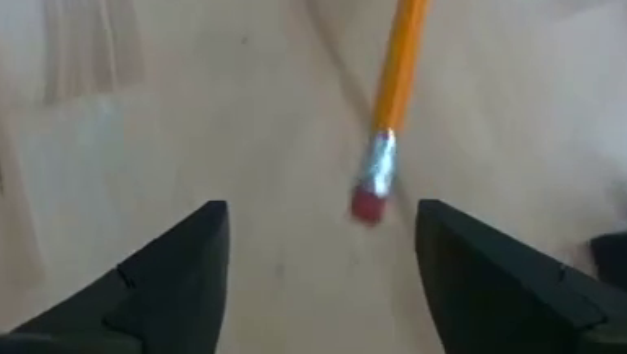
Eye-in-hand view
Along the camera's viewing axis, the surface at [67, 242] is 147 mm out.
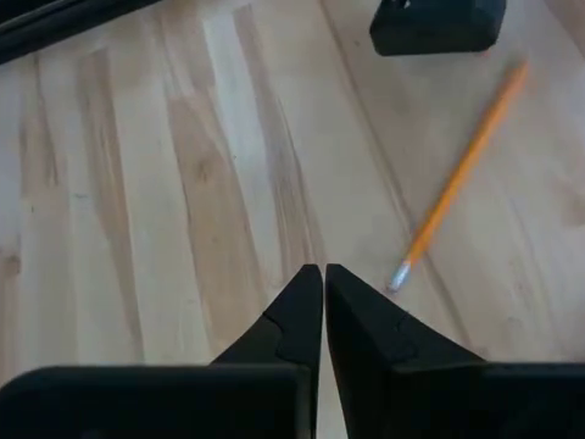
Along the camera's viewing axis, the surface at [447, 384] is 45 mm out.
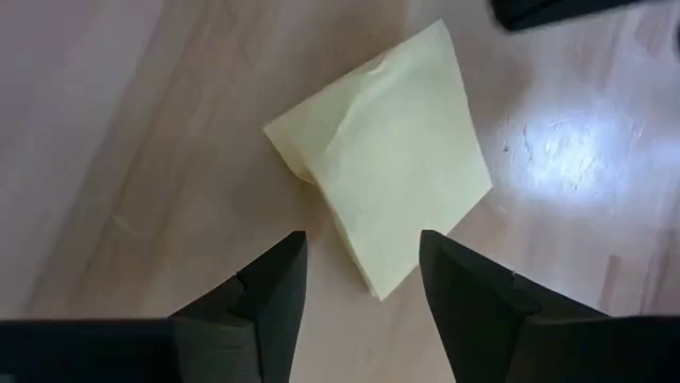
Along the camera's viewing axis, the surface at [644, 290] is 227 mm out.
